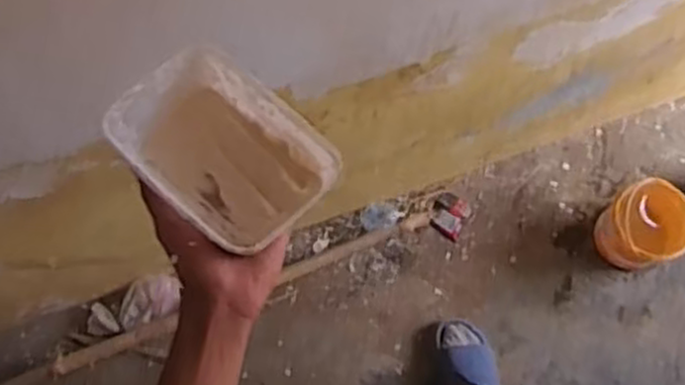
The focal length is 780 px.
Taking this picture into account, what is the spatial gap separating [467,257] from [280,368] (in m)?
0.459

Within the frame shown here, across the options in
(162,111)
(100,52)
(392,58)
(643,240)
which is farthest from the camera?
(643,240)

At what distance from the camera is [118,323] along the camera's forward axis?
1595 millimetres

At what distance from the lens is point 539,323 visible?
166.3 centimetres

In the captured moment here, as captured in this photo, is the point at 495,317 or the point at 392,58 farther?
the point at 495,317

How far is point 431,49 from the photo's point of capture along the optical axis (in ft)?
3.409

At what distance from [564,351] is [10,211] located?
1.127 meters

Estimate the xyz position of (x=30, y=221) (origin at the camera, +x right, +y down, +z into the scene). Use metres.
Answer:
(-0.480, 0.044, 1.175)

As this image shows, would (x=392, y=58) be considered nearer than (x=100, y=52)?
No

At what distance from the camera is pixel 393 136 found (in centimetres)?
130.2

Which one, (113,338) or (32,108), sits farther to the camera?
(113,338)

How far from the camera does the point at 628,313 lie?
5.424ft

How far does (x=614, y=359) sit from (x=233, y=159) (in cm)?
125.5

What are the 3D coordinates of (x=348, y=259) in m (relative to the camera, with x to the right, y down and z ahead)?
(0.013, 0.143, 1.666)

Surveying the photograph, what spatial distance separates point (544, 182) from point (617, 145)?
0.196 metres

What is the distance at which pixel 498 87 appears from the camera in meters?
1.277

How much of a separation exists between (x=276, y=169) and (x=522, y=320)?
116.7 centimetres

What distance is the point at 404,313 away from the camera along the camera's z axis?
164.7 centimetres

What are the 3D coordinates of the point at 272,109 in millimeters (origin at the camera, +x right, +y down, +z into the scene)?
(-56, -66, 614)

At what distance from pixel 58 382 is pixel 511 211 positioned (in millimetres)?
1029

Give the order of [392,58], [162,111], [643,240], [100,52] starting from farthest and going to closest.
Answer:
[643,240], [392,58], [100,52], [162,111]

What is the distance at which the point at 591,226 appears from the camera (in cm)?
169.9

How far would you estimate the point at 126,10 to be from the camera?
72.2 centimetres
